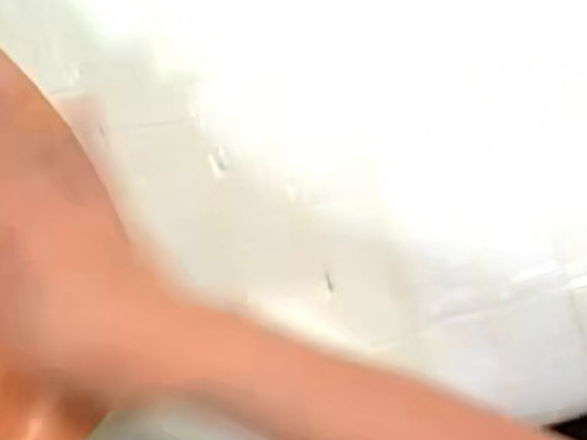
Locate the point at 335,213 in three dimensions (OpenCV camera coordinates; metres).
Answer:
(0.021, -0.005, 0.479)

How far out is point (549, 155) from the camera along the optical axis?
51.1 cm

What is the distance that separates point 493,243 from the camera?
1.629 ft

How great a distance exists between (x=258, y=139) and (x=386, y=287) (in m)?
0.105

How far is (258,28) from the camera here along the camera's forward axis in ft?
1.587

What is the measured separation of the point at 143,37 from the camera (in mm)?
474

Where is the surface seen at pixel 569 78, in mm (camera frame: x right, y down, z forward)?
(160, -85, 519)

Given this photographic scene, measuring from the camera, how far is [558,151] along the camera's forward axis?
1.681 ft

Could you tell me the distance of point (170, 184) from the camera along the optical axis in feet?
1.540

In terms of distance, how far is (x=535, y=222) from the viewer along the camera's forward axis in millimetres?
504

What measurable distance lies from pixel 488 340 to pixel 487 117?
0.125m

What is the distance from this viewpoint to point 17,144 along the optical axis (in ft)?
1.193

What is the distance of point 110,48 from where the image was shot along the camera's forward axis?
0.471 metres

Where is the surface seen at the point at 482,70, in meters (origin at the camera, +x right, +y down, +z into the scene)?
(0.108, -0.088, 0.511)
